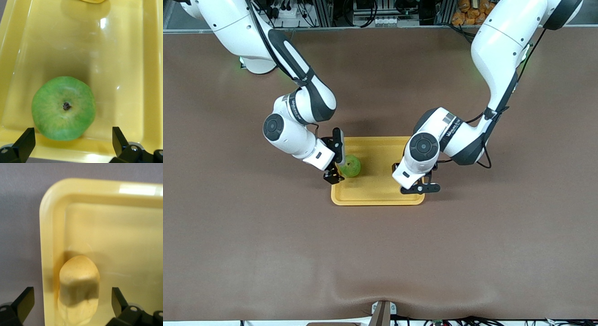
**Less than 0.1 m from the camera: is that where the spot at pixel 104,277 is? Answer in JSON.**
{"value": false}

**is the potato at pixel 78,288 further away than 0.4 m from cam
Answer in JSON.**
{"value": false}

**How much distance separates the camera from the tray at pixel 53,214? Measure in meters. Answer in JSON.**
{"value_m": 0.159}

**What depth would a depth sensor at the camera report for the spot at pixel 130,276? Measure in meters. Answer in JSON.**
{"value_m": 0.189}

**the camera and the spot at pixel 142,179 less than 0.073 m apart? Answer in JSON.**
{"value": false}

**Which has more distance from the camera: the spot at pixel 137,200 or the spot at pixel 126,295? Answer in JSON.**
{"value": "spot at pixel 126,295"}

